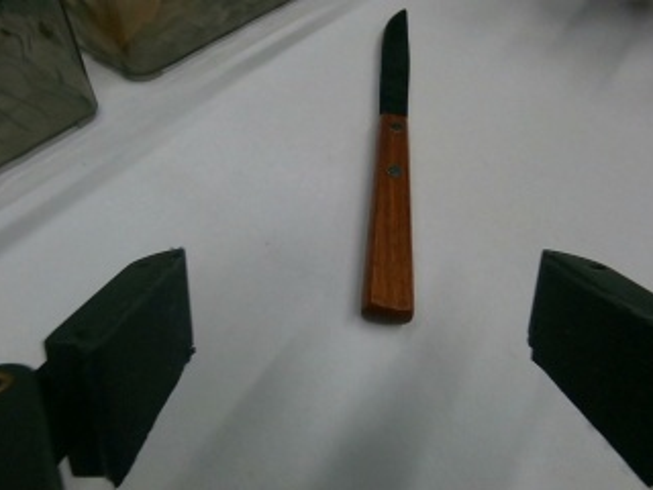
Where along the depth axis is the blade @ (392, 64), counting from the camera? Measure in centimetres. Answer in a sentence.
Its depth is about 22.7 centimeters.

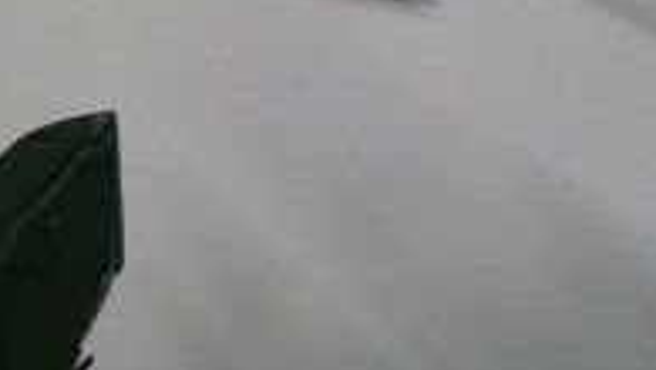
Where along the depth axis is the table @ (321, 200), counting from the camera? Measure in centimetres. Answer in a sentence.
Its depth is about 16.0 centimeters.

